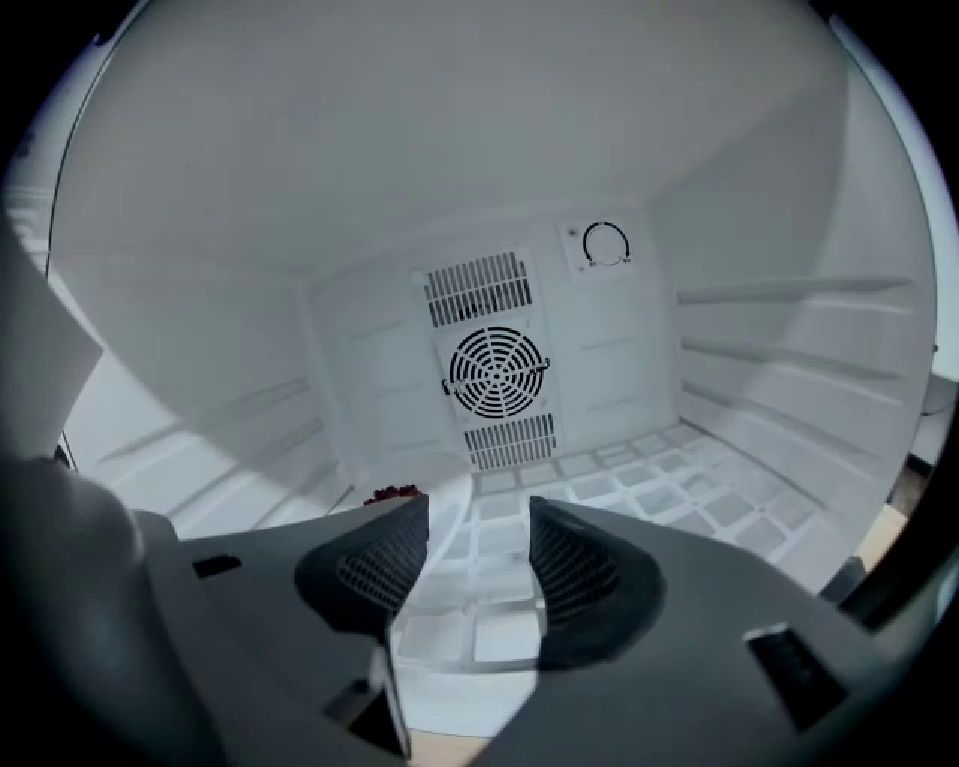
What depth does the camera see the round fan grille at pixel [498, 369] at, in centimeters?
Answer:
19.0 cm
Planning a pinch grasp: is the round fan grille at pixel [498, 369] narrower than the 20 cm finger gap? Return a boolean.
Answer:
True
